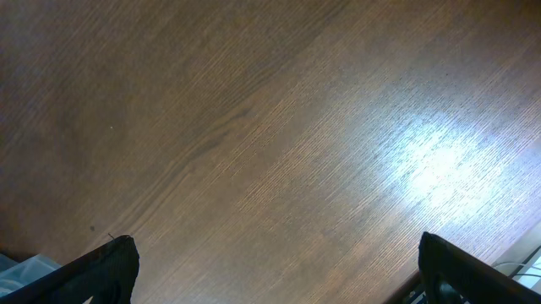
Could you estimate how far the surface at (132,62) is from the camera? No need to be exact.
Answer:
~31 cm
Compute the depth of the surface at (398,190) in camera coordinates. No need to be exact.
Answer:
~35 cm
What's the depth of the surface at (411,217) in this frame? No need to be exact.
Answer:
~35 cm
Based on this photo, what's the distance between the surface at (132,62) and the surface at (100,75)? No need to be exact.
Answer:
~4 cm
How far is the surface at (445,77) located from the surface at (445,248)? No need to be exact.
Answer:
~32 cm
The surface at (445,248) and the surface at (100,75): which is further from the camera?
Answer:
the surface at (100,75)
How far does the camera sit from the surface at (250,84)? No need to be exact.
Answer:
~32 cm
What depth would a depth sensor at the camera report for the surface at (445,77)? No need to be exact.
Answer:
~33 cm
